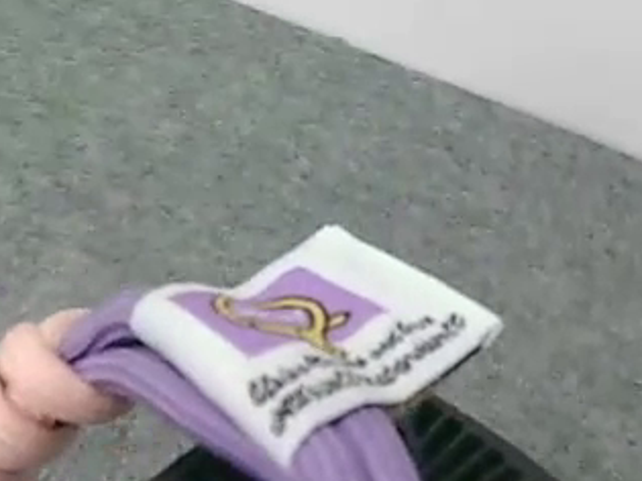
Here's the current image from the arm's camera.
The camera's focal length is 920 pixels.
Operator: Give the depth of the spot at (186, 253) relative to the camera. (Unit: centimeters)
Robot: Approximately 41.0 centimeters.
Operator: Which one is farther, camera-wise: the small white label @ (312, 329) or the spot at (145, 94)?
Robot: That would be the spot at (145, 94).
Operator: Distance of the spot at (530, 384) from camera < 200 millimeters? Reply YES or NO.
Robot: NO
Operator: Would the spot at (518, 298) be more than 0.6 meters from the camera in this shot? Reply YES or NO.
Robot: NO
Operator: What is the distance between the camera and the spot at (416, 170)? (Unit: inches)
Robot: Approximately 17.7 inches.
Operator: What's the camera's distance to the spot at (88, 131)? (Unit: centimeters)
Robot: 45.5 centimeters or so.
